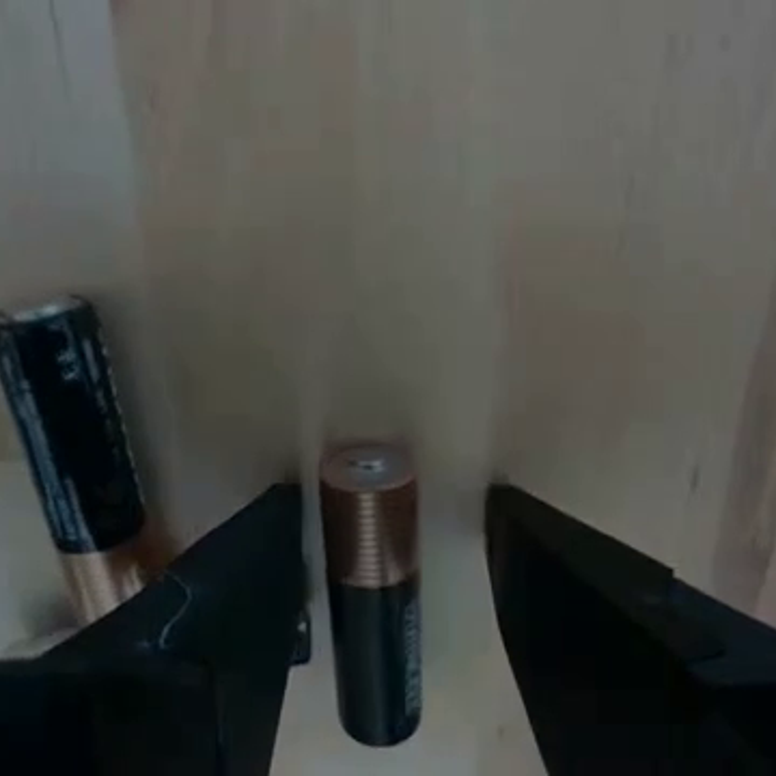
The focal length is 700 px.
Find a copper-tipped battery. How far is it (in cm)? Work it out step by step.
Pixel: (369, 507)
Endpoints: (331, 597), (417, 592)
Apparent span = √((417 − 331)² + (597 − 592)²) = 86 px
Actual span ≈ 1.2 cm
Depth = focal length × actual span / apparent span = 700 × 1.2 / 86 = 9.8 cm
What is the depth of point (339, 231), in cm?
9.0
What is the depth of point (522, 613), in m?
0.089
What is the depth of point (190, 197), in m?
0.089
